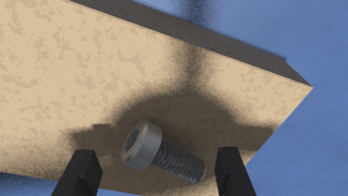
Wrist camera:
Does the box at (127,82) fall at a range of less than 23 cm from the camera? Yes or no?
Yes.
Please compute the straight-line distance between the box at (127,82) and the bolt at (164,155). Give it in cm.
It's about 4.3 cm.
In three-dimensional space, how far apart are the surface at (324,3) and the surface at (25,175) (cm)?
About 22.2 cm, straight-line.
